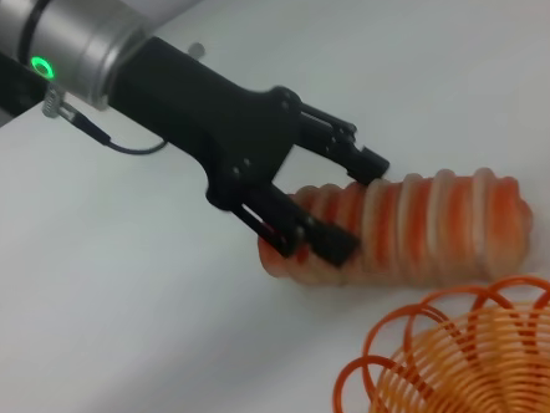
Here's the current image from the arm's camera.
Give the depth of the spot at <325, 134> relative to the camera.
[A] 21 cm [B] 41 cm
B
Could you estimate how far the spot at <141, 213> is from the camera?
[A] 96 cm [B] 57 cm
B
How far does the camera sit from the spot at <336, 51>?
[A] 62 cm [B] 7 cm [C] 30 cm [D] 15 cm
A
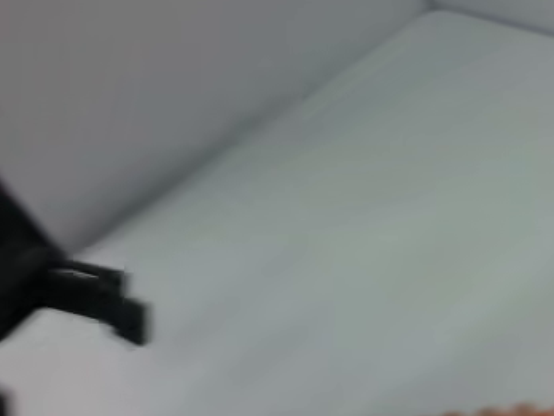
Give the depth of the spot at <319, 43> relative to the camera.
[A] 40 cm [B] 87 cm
B
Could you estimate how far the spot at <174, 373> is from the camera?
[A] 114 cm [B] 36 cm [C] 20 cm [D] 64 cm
D
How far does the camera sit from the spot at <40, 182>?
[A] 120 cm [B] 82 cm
B
